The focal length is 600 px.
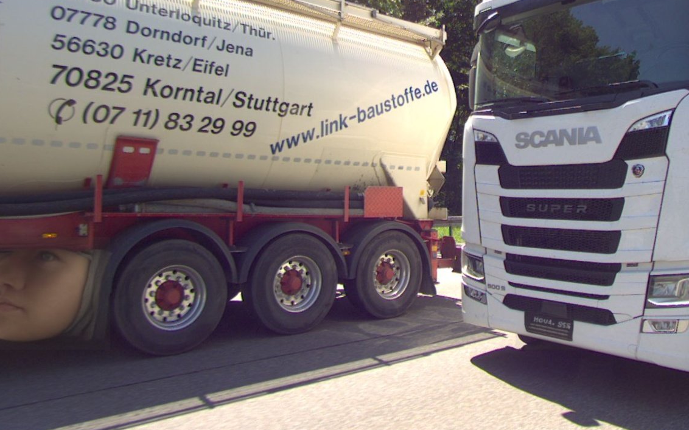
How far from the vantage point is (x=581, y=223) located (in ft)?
15.9

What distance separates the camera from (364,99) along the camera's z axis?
7.03 metres

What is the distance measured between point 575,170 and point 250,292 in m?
5.12

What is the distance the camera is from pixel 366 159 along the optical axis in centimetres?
725

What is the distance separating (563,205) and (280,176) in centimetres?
317

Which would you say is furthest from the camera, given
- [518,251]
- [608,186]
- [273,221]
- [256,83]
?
[273,221]

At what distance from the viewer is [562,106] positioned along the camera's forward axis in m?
4.92

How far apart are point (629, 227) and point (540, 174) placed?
3.22 feet

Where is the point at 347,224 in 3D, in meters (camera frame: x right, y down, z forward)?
(0.06, 0.11, 7.61)

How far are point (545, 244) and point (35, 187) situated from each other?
451cm

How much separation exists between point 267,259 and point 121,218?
56.7 inches

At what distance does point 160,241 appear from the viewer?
6.26 metres

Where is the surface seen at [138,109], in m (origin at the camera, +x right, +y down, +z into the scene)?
(-1.84, -0.92, 5.65)

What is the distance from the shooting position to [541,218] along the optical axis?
5195 millimetres

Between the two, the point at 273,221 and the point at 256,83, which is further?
the point at 273,221

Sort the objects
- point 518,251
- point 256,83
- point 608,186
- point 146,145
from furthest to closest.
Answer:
point 256,83 → point 146,145 → point 518,251 → point 608,186

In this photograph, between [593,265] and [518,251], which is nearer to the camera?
[593,265]

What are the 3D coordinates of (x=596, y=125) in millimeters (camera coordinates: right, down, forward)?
(2052, -699, 4717)

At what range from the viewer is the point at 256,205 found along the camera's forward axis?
636 cm

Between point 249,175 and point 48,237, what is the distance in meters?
1.95

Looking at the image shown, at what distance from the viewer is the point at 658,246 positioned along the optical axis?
168 inches

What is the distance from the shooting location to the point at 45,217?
5.25 meters

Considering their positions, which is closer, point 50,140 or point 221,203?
point 50,140
